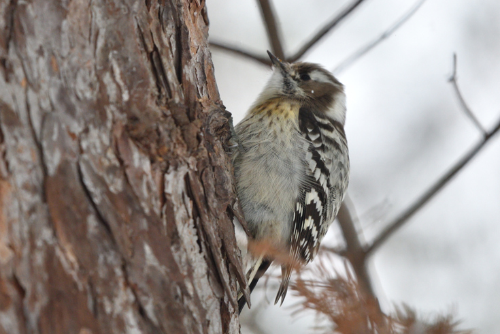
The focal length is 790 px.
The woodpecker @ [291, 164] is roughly 6 cm across.
